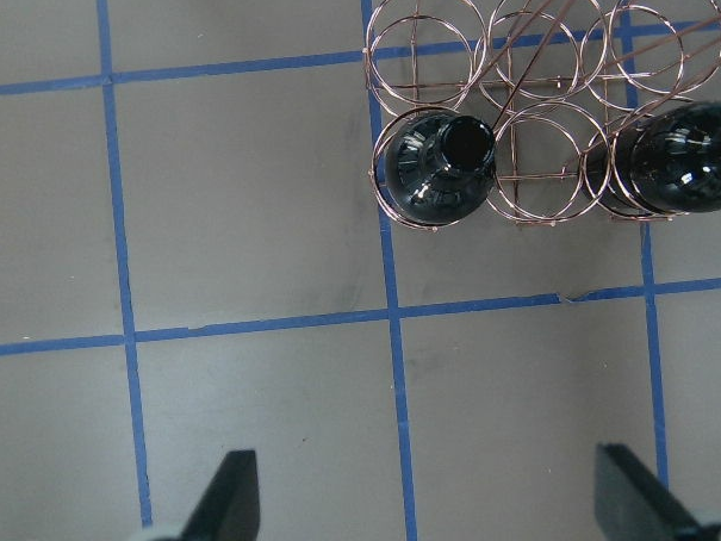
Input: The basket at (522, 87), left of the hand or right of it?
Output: right
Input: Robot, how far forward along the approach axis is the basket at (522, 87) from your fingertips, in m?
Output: around 0.36 m
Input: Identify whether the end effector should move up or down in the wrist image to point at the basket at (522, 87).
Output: up
